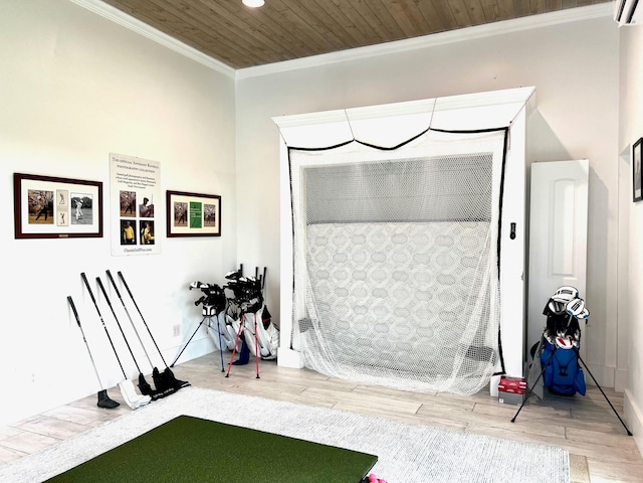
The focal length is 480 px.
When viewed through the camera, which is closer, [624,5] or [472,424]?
[624,5]

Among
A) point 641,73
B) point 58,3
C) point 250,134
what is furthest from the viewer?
point 250,134

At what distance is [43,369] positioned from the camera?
3.49 metres

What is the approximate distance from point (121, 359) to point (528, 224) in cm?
373

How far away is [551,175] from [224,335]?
351cm

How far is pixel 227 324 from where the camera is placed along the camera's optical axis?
4895mm

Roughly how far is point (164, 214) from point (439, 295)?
266 centimetres

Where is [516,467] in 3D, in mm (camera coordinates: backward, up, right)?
(-2631, -1244, 1078)

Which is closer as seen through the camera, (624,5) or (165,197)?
(624,5)

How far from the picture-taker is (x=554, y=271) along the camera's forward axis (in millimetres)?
4008

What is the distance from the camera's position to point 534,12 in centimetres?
411

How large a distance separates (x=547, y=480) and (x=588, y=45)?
3.46 meters

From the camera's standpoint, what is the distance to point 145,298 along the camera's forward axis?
14.4ft

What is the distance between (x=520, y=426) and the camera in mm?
3203

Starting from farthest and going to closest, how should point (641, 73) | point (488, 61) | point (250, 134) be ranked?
point (250, 134) > point (488, 61) > point (641, 73)

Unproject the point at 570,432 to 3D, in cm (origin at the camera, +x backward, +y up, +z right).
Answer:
(-311, -124, 162)

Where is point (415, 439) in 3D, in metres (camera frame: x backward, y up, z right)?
(-2.99, -1.24, 0.59)

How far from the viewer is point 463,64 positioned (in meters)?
4.50

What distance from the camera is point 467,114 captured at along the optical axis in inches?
149

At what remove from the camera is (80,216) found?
3.76 metres

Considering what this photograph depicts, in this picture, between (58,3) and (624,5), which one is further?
(58,3)

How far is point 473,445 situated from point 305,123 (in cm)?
296

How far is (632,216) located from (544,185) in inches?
34.2
